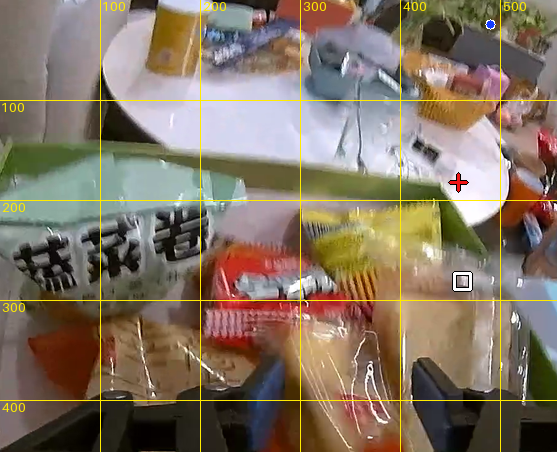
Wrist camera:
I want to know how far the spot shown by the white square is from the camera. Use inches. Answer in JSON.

{"answer_in": 7.1}

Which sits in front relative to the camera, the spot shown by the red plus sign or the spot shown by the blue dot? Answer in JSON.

{"answer": "spot shown by the red plus sign"}

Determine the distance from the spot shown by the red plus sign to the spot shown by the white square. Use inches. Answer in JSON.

{"answer_in": 19.0}

